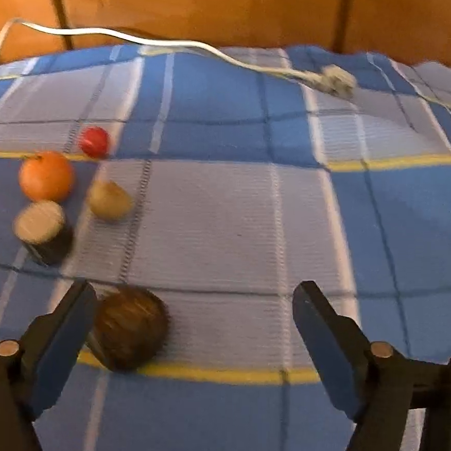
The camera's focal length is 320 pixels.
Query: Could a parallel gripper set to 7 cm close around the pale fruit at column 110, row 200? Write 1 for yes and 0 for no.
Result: 1
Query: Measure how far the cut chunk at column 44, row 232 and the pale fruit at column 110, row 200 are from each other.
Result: 4.7 cm.
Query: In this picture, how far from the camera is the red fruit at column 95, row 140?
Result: 23.5 cm.
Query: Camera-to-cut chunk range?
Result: 17.1 cm.
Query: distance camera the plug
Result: 27.8 cm.
